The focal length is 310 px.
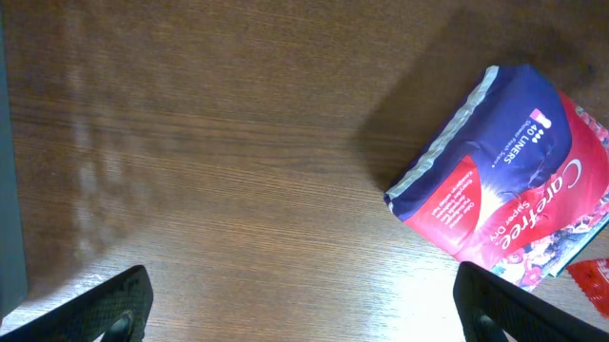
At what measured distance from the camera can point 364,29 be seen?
238 millimetres

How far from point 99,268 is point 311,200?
203mm

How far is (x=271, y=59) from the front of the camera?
24.1cm

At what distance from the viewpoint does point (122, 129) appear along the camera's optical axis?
250mm

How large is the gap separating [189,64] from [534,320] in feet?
0.826

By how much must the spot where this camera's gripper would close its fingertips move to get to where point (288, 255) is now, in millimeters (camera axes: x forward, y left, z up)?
(185, 14, -42)

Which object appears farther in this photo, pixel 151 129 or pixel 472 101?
pixel 151 129

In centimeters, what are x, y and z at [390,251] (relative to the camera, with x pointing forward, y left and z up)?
(28.1, -7.8, -7.3)

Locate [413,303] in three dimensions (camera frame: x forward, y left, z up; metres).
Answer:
(0.295, -0.104, -0.127)

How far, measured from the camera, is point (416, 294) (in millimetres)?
293

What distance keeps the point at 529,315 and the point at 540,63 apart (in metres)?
0.258

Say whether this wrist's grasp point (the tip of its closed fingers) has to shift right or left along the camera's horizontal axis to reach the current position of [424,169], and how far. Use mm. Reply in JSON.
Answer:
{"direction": "right", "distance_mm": 87}

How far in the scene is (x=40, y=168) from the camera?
10.07 inches

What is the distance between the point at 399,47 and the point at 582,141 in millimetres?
141

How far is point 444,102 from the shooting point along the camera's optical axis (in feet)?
0.825

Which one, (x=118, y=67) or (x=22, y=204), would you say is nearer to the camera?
(x=118, y=67)

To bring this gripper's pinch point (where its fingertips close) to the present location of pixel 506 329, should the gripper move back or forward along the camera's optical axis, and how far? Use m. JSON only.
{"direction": "back", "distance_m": 0.022}

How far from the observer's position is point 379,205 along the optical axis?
271 mm

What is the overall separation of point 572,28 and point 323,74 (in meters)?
0.199

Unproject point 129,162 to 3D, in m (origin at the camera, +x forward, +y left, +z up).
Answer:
(0.257, 0.147, 0.007)

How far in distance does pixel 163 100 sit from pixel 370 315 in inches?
10.60

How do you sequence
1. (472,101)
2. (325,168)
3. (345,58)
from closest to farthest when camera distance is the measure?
(472,101), (345,58), (325,168)

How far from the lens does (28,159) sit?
0.254 m

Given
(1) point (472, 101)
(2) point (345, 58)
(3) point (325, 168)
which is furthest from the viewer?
(3) point (325, 168)

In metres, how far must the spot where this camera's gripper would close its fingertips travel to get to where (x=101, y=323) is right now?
0.053

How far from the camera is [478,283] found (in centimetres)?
8.3

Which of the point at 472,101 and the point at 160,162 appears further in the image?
the point at 160,162
